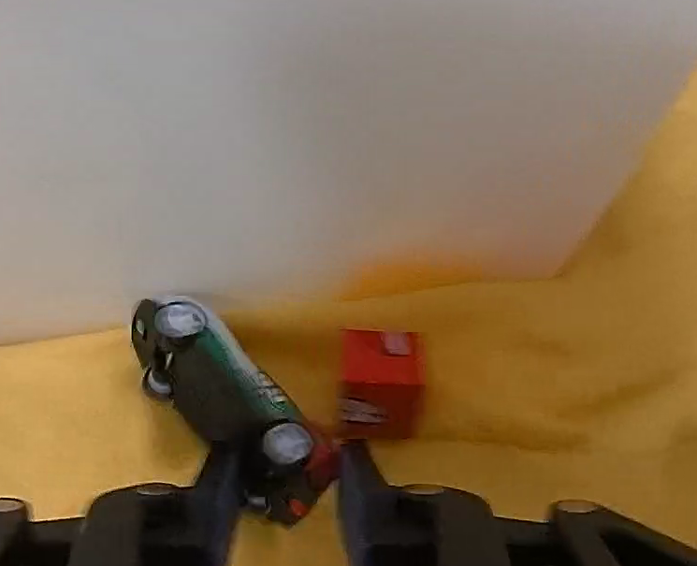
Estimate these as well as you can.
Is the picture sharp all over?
No, it is rather soft and blurry, especially around the gripper at the bottom edge.
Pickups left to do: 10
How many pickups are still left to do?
There are 10 pickups left to do.
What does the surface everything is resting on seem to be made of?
It looks like soft, slightly wrinkled fabric.
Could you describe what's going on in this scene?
A dark gripper reaches in from the bottom edge, with a toy car tipped on its side and a small red cube near its fingers. They sit on a yellow cloth, and a large whitish, translucent-looking object fills the upper part of the view. A blurry orange patch shows near that object's lower edge.
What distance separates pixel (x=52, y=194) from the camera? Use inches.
approximately 5.2 inches
